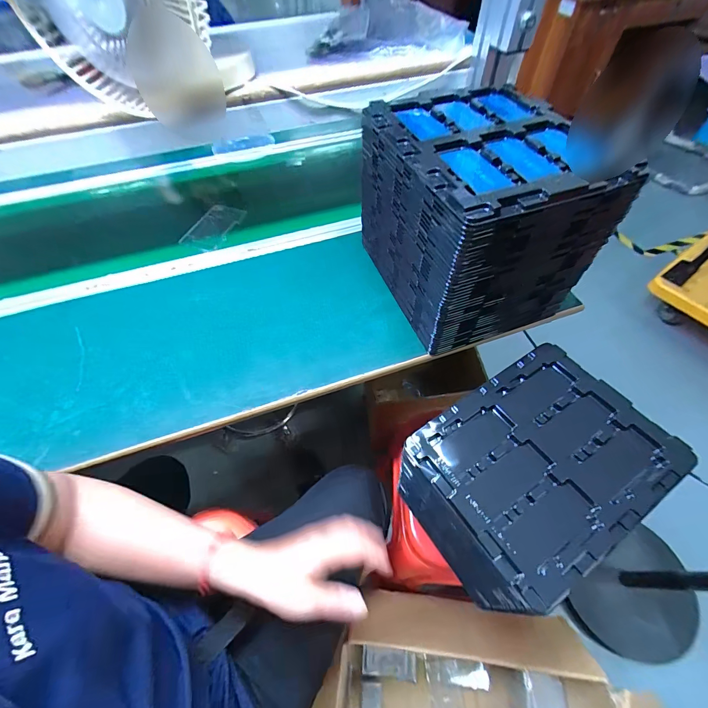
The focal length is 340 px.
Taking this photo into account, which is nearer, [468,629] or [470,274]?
[470,274]

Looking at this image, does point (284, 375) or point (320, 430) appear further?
point (320, 430)

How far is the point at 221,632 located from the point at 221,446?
762mm

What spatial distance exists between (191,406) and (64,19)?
464 millimetres

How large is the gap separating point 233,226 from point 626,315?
5.429ft

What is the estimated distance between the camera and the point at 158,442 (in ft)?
1.424

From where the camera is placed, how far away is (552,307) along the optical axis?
507 millimetres

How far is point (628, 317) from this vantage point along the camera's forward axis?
58.70 inches

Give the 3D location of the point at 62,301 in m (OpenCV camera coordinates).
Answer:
(-0.470, -0.085, 0.550)

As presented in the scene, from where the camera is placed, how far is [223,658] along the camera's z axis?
0.383m

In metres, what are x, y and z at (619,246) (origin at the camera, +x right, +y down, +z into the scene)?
(1.163, -0.469, 1.491)

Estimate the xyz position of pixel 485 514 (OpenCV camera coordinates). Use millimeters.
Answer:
(151, 184, 390)

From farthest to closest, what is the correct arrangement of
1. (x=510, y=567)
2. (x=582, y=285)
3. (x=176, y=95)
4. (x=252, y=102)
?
(x=582, y=285)
(x=176, y=95)
(x=252, y=102)
(x=510, y=567)

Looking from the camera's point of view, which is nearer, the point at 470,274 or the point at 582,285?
the point at 470,274

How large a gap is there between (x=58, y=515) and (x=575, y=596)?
1.136m

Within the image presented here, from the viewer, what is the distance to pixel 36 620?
197 mm

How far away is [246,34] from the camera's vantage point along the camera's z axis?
25.26 inches

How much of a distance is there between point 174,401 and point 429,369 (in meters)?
0.910

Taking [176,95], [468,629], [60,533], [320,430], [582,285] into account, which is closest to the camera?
[60,533]

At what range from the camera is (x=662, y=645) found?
0.837 m

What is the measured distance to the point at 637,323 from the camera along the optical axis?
1.478 meters

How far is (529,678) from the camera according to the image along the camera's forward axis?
767 mm

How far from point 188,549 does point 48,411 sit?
29.8cm
